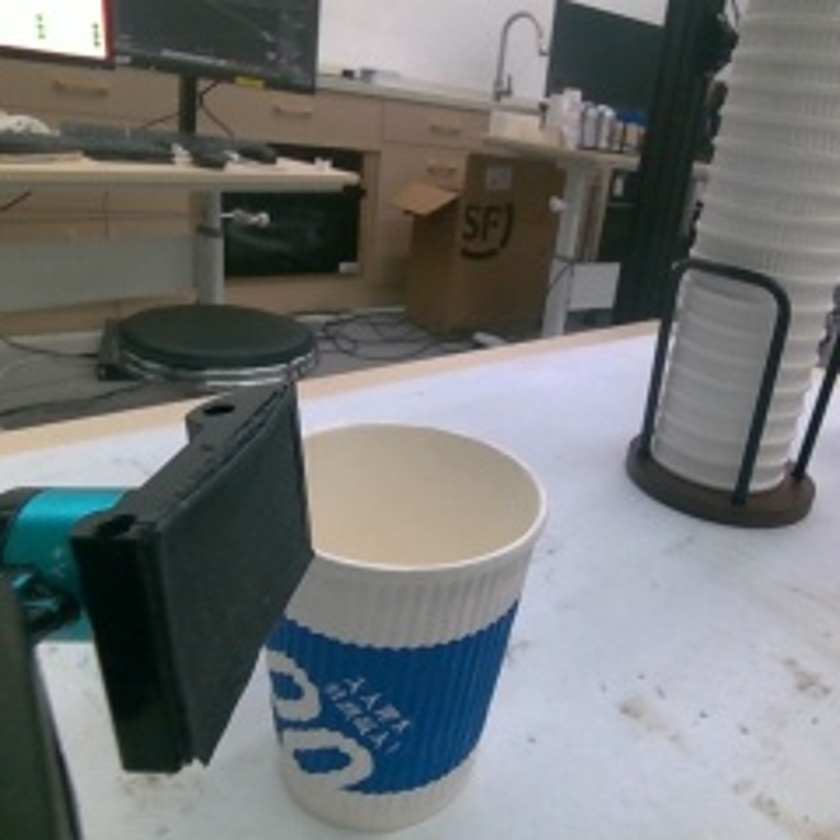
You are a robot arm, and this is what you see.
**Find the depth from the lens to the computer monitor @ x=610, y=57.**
298.8 centimeters

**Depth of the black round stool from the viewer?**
116.0 centimeters

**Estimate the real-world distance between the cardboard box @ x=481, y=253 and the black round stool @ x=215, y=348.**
162.6 centimeters

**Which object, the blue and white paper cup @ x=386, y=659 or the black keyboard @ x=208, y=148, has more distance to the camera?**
the black keyboard

